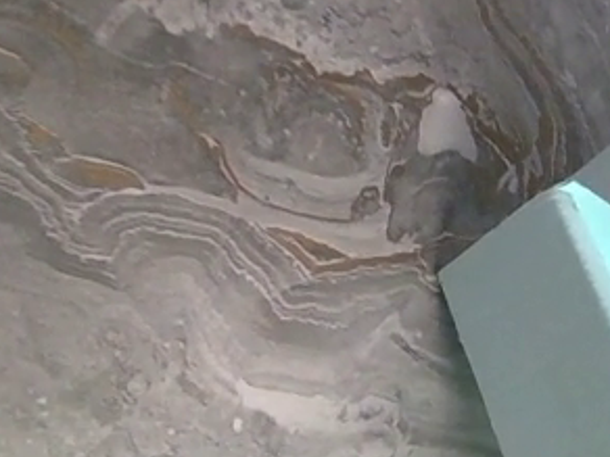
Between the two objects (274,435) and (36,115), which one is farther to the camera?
(274,435)

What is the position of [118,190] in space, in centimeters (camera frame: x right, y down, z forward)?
(-3.5, -0.7, 15.2)

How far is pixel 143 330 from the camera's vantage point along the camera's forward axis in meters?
0.155

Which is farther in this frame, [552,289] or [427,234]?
[427,234]

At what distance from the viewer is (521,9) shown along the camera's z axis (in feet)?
0.745

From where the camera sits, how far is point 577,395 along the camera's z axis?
0.168m

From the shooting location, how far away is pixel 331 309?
0.602 feet

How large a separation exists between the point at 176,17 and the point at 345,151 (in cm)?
5.0

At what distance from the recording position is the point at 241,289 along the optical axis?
16.9 cm

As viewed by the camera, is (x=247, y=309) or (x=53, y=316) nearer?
(x=53, y=316)

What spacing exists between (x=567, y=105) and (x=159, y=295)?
0.463 feet

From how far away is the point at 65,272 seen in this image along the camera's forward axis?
146 mm

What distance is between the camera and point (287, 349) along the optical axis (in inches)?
6.93

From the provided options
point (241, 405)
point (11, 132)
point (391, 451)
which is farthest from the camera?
point (391, 451)

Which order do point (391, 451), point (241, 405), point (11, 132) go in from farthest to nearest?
point (391, 451)
point (241, 405)
point (11, 132)

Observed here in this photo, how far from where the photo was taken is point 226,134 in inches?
6.55

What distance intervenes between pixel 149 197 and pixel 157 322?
24mm

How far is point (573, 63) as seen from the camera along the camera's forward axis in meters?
0.242

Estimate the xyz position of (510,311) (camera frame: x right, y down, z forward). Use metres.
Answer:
(0.045, 0.018, 0.183)

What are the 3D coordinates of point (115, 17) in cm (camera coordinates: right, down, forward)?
(-3.6, -4.0, 15.1)

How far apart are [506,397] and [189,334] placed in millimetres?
72

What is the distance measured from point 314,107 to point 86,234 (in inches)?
2.34
